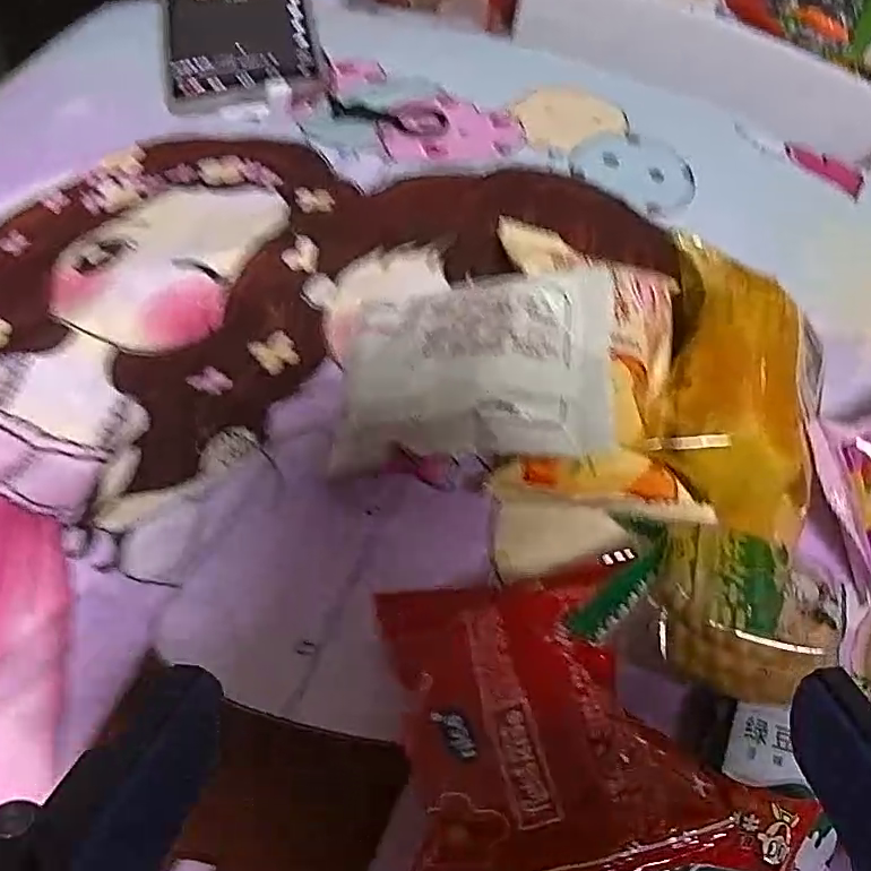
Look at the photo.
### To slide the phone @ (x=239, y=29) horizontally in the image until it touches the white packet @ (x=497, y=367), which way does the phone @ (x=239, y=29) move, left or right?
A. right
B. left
A.

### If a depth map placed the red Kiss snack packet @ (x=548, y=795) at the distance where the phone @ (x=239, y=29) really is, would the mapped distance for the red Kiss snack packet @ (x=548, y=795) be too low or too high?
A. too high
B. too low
A.

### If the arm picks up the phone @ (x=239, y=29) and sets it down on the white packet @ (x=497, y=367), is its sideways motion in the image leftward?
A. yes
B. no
B.

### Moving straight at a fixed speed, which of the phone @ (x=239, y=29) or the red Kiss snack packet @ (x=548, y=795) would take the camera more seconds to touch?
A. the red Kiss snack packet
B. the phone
B.

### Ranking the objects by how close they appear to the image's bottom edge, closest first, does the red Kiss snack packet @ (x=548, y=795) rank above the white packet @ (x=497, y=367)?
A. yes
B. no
A.

